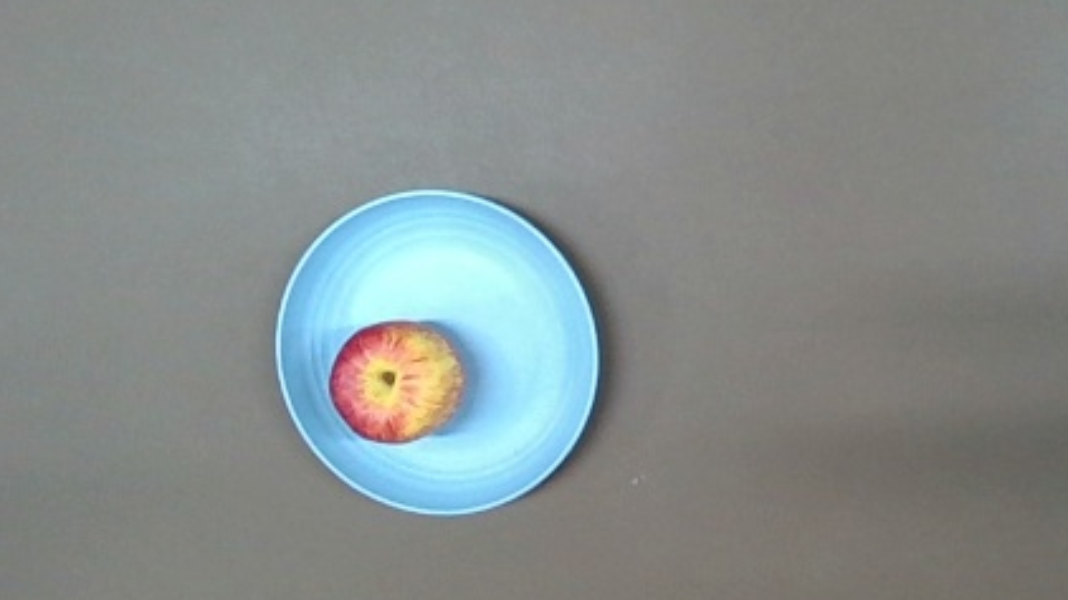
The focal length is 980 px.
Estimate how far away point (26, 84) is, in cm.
61.0
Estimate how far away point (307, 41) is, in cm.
59.6
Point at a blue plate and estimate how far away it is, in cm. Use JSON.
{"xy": [454, 262], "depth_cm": 60.6}
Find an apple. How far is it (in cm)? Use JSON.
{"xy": [398, 378], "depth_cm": 56.2}
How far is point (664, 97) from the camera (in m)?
0.59
